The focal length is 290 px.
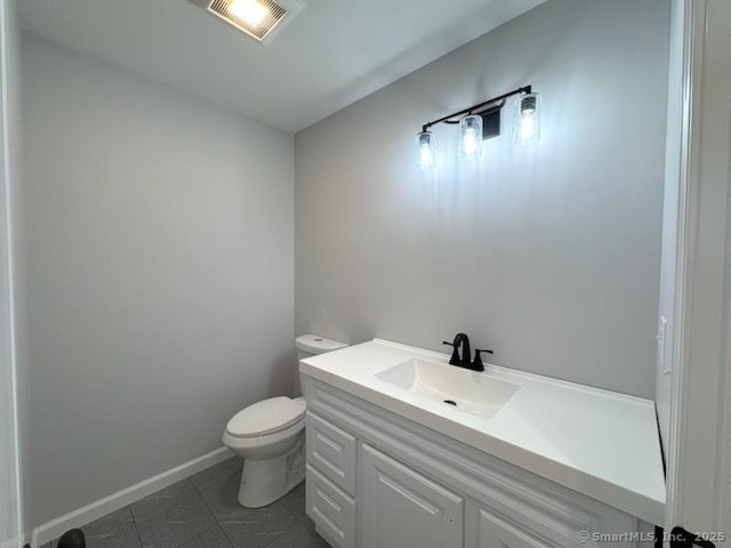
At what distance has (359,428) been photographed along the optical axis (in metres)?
1.18

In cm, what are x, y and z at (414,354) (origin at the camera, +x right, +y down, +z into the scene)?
(27, 44, 158)

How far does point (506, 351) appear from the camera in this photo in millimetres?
1317

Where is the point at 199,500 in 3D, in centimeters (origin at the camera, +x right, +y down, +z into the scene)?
(-96, 131, 166)

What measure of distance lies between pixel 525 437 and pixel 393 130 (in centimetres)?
162

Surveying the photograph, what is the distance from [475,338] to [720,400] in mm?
979

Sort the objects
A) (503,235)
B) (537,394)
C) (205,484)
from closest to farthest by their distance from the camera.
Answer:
(537,394), (503,235), (205,484)

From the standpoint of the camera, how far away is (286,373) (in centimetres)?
239

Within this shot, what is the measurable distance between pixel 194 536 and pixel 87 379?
970 mm

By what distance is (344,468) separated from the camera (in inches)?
48.6

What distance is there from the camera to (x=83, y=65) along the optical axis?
1477mm

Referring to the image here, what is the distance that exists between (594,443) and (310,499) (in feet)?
4.12

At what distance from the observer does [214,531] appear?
1.46 metres

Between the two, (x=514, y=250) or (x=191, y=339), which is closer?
(x=514, y=250)

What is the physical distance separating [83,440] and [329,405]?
53.0 inches

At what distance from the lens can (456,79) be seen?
4.75 ft

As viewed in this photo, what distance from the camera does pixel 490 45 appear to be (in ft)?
4.37

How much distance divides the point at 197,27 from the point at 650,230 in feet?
6.74

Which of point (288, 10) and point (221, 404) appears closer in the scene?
point (288, 10)

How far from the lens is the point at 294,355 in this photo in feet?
8.02

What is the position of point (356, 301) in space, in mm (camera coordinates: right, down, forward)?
(-58, 190, 1949)

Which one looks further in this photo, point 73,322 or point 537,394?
point 73,322

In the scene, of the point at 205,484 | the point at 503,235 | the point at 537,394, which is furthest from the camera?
the point at 205,484
